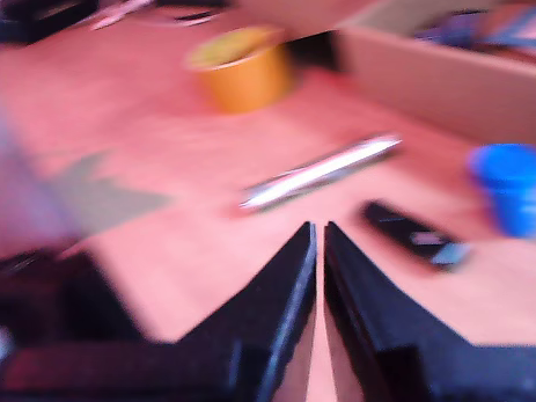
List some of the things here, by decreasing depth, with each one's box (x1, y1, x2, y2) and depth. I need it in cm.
yellow tape roll: [188, 27, 292, 114], 45.6 cm
silver pen: [240, 133, 402, 212], 35.8 cm
black usb stick: [362, 202, 470, 269], 27.5 cm

